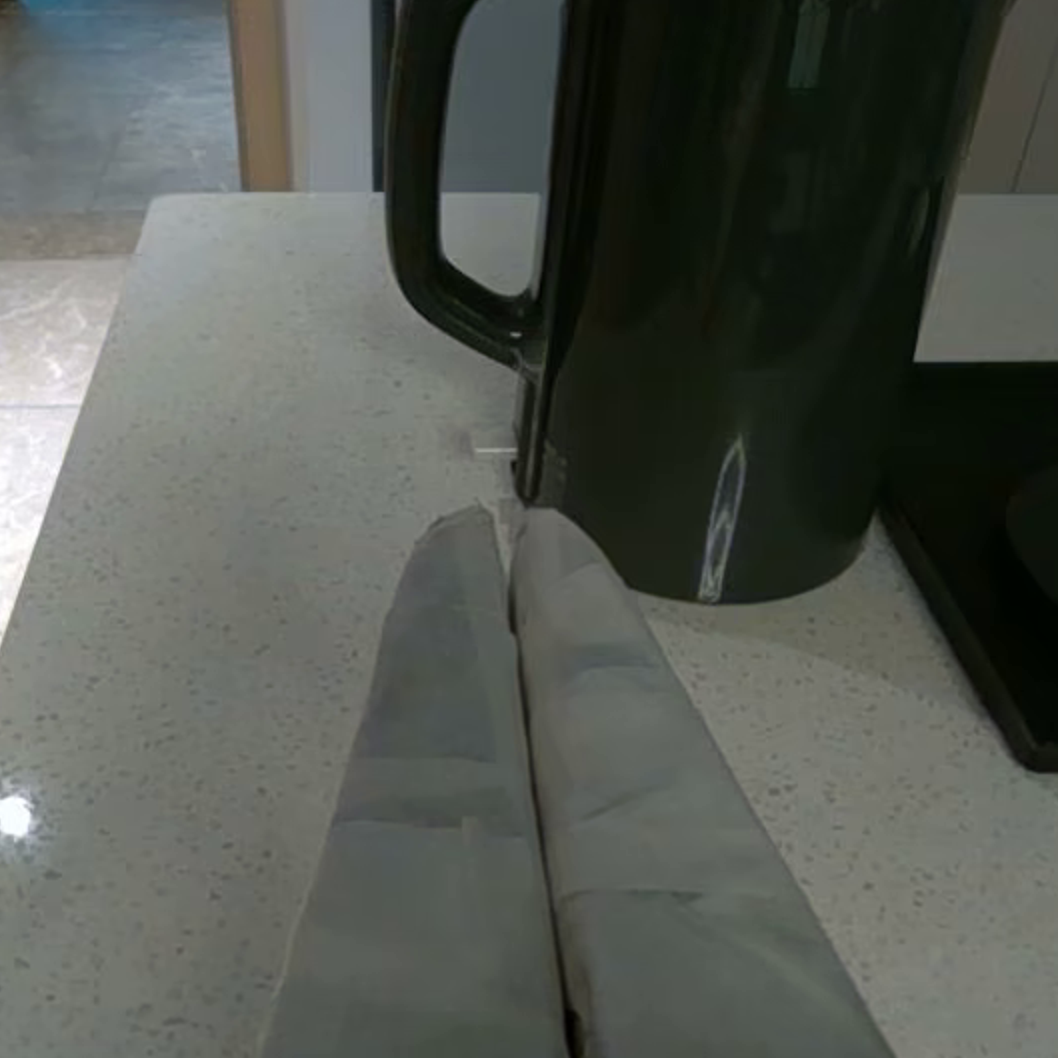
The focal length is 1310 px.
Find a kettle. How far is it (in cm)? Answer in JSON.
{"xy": [787, 11], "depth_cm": 35.3}
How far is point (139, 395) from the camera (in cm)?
60.1
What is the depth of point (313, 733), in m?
0.429
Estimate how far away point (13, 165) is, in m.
3.405
